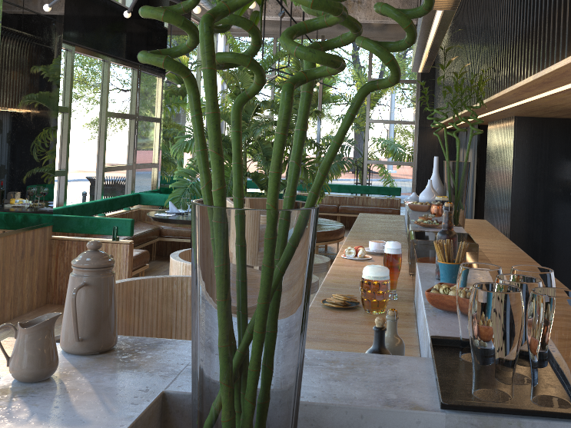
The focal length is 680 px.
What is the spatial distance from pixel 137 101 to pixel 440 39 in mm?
6486

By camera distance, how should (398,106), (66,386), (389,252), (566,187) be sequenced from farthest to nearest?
(398,106) > (566,187) > (389,252) > (66,386)

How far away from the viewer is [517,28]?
3975 millimetres

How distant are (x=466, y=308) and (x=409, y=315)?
41.1 inches

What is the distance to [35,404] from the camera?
1.25 meters

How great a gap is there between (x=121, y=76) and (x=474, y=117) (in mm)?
5740

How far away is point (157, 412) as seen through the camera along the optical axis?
1299 mm

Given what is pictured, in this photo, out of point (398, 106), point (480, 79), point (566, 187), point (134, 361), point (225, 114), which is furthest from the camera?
point (398, 106)

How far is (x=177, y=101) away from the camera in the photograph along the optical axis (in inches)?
401

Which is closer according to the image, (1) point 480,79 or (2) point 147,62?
(2) point 147,62

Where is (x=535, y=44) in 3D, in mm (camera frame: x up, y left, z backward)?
(879, -1302, -3403)

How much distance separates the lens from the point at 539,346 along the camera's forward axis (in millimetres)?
1259

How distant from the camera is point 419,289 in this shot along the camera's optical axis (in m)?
2.38

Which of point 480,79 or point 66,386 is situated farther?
point 480,79

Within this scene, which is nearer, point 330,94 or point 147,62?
point 147,62

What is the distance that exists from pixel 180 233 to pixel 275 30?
19.3 feet

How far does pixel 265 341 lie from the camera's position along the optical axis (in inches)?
40.7

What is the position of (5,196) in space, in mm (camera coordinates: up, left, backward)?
(164, 2354, -5990)

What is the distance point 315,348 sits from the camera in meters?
2.11

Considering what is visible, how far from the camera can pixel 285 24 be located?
13.3 m

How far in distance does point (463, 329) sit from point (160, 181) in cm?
850

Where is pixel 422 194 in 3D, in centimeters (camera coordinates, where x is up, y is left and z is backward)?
(14, -100, -498)

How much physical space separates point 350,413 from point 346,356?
0.91 feet
